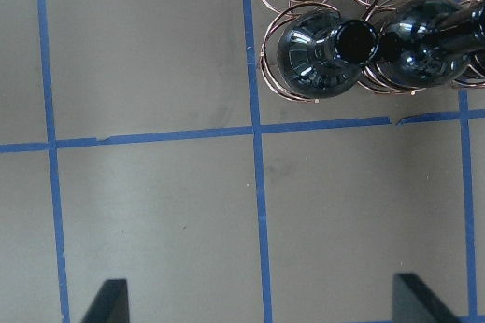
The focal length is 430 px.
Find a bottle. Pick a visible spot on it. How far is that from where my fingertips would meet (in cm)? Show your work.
Where the fingertips would meet: at (258, 285), depth ≈ 16.0 cm
Bottle: at (430, 37), depth ≈ 31.3 cm
Forward = object depth - fingertip depth = 31.3 - 16.0 = 15.3 cm
Right of the fingertips ≈ 13.5 cm
Down from the fingertips ≈ -12.2 cm
Straight-line distance = sqrt(forward^2 + right^2 + down^2) = sqrt(15.3^2 + 13.5^2 + (-12.2)^2) = 23.8 cm
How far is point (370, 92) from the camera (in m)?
0.498
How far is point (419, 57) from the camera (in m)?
0.328
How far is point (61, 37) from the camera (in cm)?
51.3
